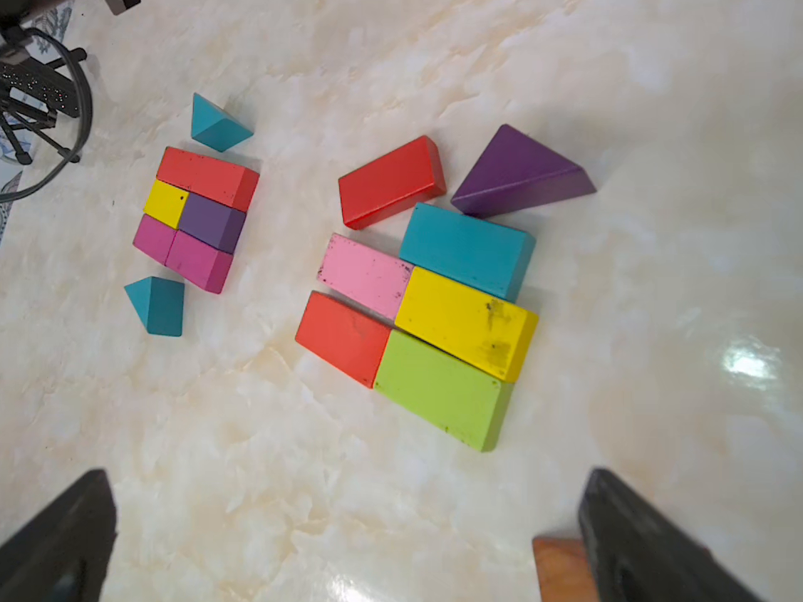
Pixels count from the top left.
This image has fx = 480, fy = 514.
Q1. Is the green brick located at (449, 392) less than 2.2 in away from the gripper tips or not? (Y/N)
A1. N

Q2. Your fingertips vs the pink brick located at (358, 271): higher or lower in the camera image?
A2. In the camera image, the fingertips appear lower than the pink brick located at (358, 271).

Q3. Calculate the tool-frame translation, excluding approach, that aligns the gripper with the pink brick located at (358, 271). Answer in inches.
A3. Aligning the claw with the pink brick located at (358, 271) in the tool frame takes 0.2 in to the right and 1.9 in down.

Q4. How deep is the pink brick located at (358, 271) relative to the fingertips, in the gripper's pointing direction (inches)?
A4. Around 6.5 in to go.

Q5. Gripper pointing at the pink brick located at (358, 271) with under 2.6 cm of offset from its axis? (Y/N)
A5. N

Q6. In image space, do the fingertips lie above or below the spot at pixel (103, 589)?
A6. In the shot, the fingertips are above the spot at pixel (103, 589).

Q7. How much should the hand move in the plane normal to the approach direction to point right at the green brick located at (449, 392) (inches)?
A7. Go 1.8 in to the right and 2.8 in down.

